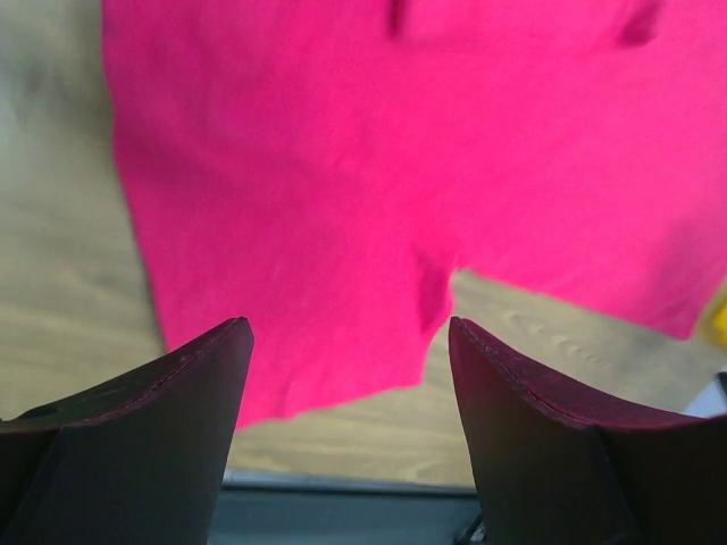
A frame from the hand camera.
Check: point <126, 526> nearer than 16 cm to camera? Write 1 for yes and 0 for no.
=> 1
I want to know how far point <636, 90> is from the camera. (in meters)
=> ~0.281 m
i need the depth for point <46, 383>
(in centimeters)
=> ~20.6 cm
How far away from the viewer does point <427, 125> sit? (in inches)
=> ~8.9 in
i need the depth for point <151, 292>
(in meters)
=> ~0.208 m
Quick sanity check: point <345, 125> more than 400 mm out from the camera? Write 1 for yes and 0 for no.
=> 0
